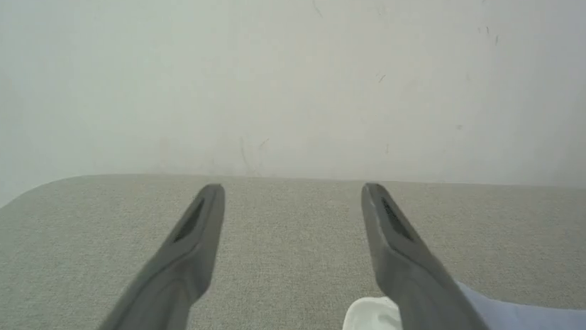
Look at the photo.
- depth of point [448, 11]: 52.4 centimetres
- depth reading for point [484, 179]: 66.9 centimetres
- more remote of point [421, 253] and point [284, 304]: point [284, 304]
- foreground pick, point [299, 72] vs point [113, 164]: point [299, 72]
